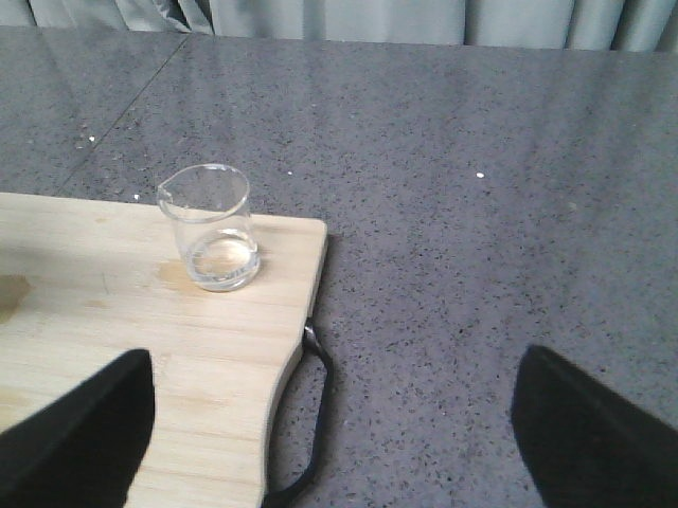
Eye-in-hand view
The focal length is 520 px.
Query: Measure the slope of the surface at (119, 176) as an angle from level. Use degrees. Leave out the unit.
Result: 0
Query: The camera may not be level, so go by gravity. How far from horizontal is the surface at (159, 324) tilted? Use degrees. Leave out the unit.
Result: 0
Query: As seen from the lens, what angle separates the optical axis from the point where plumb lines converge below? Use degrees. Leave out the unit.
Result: 45
